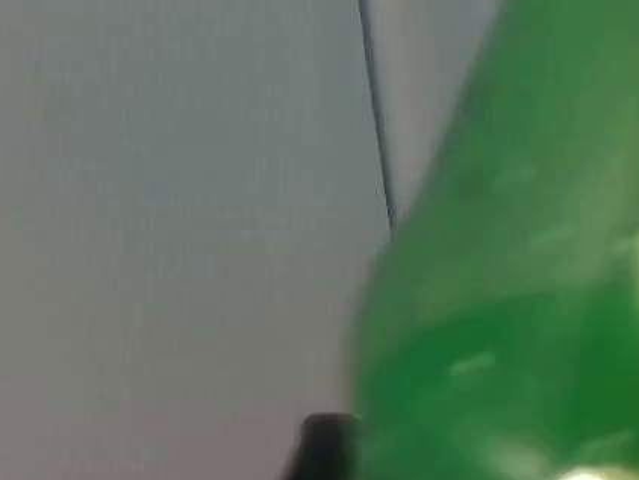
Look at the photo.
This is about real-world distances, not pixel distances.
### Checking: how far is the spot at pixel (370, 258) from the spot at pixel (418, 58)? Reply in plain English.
I'd say 5.3 centimeters.

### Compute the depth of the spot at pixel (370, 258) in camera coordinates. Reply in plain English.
24.4 centimeters.

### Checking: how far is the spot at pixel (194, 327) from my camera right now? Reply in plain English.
Close to 22.0 centimeters.

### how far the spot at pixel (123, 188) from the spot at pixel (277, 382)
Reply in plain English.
I'd say 6.8 centimeters.

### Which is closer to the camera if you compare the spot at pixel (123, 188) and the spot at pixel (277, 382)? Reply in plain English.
I'd say the spot at pixel (123, 188).

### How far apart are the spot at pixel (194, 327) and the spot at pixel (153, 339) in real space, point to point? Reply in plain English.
Somewhere around 1.0 centimeters.

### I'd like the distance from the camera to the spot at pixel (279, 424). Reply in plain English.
Estimated at 24.1 centimeters.

